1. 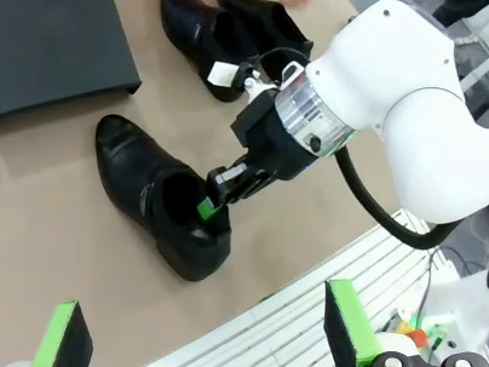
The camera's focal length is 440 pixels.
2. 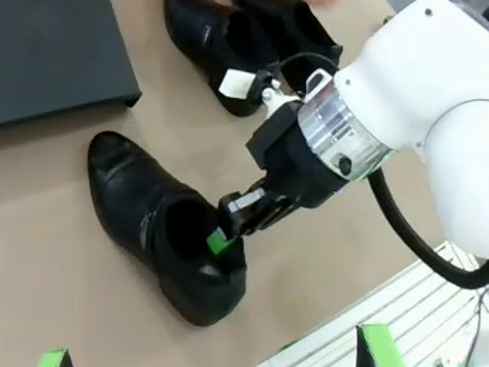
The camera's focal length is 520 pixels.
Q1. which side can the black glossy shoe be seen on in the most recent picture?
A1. left

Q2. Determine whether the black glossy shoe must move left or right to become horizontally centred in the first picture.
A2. right

